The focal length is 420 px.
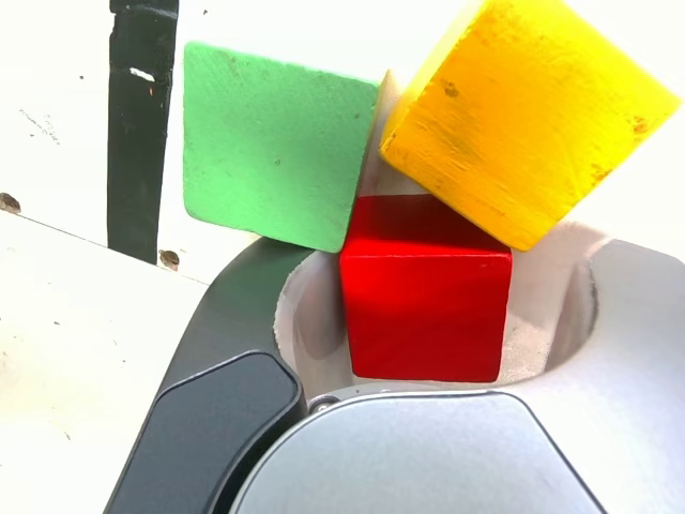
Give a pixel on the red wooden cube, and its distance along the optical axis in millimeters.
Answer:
(425, 317), 105 millimeters

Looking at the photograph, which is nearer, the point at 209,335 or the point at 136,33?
the point at 209,335

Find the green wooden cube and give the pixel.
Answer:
(272,146)

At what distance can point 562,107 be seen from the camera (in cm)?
7.5

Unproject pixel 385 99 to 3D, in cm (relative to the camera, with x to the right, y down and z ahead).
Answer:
(1.3, -4.5, 11.8)

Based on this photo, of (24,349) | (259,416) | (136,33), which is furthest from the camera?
(24,349)

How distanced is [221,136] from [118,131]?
6.8 cm

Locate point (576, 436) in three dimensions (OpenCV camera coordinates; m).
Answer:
(0.031, 0.024, 0.054)

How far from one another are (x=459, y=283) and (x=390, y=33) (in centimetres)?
6.9

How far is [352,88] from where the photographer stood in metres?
0.08

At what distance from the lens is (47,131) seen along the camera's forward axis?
0.14 m

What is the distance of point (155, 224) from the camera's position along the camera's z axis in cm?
15.2

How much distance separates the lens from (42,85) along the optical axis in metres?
0.13

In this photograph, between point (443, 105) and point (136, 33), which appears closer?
point (443, 105)

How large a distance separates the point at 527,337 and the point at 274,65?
12.7 centimetres

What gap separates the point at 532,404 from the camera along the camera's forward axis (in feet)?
0.19

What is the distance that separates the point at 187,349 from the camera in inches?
3.07

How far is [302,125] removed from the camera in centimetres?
8.5

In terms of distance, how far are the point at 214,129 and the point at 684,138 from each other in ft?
0.40
